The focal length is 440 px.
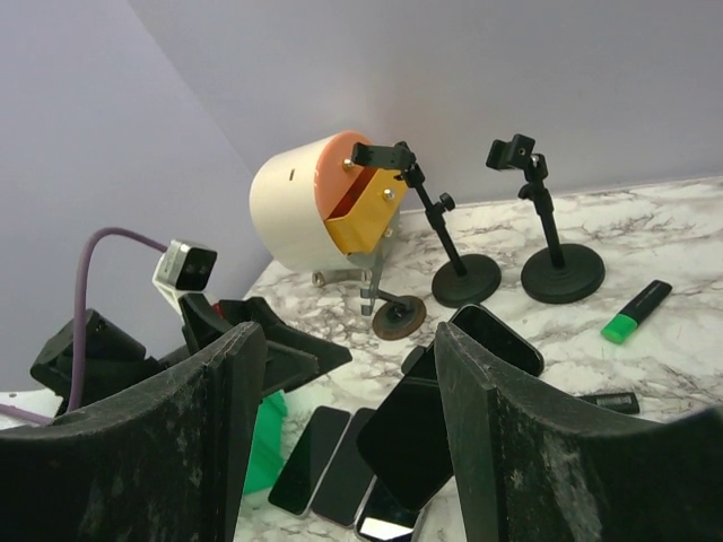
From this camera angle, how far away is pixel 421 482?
30.7 cm

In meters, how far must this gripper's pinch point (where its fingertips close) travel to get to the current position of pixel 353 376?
0.55

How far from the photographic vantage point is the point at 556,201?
30.42 inches

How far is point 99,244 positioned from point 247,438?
2.795ft

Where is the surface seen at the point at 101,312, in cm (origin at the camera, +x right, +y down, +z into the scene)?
(-49.9, 7.2, 82.9)

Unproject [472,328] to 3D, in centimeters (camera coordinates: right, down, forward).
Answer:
(7.5, 3.7, 30.8)

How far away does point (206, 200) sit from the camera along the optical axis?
1.01 meters

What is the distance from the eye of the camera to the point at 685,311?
51.7cm

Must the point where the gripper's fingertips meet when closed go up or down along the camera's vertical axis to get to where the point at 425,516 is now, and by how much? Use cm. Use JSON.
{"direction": "down", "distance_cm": 24.4}

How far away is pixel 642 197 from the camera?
27.03 inches

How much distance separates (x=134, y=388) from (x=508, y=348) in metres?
0.25

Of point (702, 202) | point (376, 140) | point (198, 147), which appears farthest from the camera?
point (198, 147)

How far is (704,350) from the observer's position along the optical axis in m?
0.47

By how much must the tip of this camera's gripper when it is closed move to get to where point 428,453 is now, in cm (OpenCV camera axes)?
(5.1, 10.6, 16.1)

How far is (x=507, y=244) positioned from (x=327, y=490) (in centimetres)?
47.3

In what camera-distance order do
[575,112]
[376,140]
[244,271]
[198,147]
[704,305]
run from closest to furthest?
[704,305], [575,112], [376,140], [198,147], [244,271]

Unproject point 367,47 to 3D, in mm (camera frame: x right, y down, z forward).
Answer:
(5, -385, 748)

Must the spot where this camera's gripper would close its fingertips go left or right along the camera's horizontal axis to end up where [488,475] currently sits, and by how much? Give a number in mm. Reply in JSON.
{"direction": "right", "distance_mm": 29}

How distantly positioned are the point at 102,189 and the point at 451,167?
669 millimetres

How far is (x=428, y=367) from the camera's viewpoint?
0.33m

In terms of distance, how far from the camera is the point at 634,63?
603 mm

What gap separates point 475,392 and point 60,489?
0.07m

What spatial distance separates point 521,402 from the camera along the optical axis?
79mm

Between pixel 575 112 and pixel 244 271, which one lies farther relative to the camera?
pixel 244 271

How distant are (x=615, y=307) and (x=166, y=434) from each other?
1.977ft

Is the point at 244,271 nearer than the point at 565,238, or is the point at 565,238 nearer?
the point at 565,238
